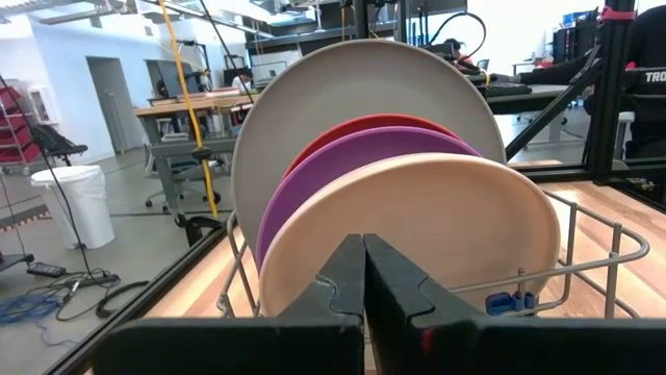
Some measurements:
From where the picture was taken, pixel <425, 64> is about 32.0 centimetres away.
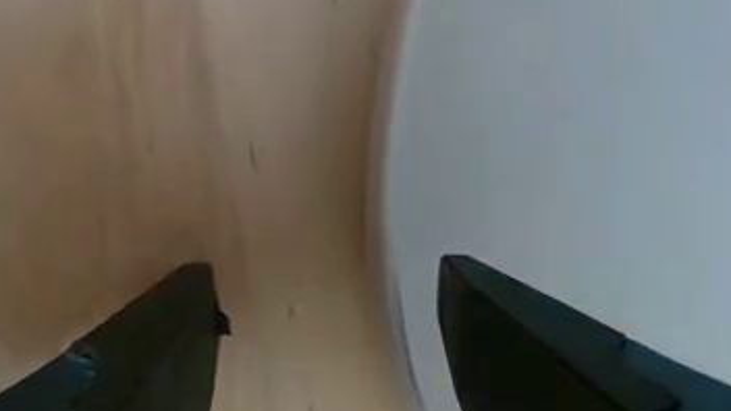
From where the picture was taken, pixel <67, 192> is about 9.1 centimetres away.
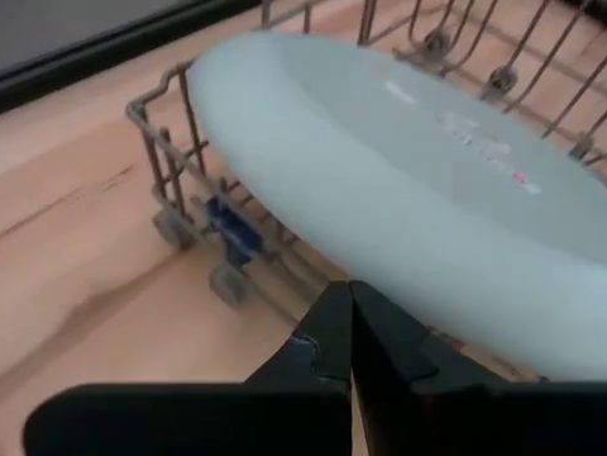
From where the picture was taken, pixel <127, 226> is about 28.6 centimetres away.
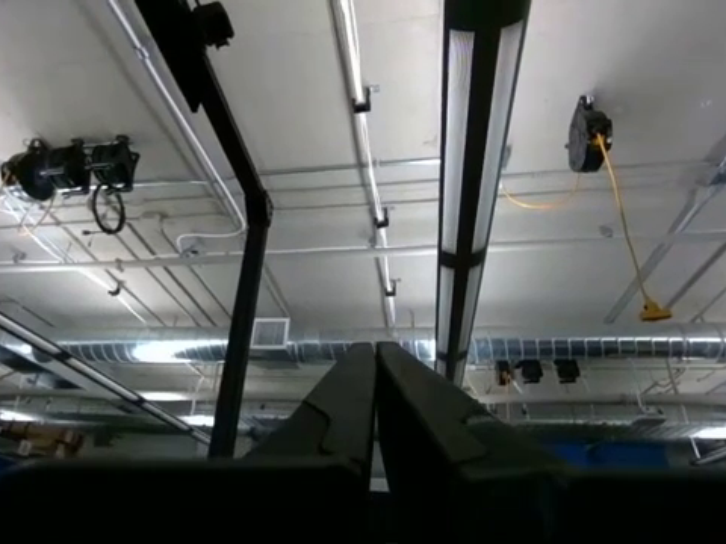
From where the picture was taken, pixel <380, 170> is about 274.4 centimetres away.
